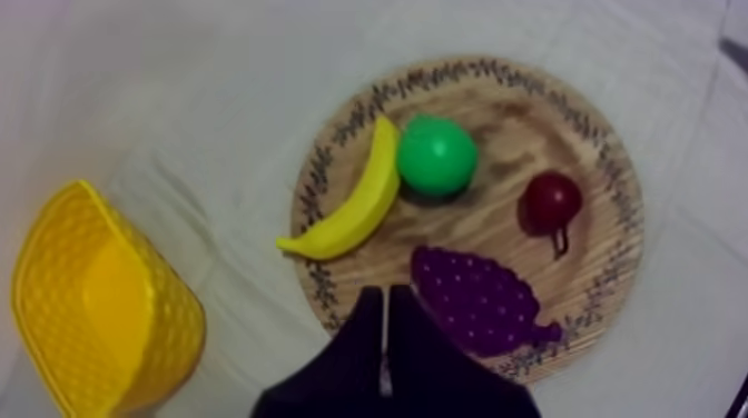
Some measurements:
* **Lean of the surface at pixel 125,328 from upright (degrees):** 89°
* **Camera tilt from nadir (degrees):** 21°
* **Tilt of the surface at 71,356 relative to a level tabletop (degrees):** 79°
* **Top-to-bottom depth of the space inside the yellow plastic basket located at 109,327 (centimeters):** 10.8 cm
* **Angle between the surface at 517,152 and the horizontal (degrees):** 1°
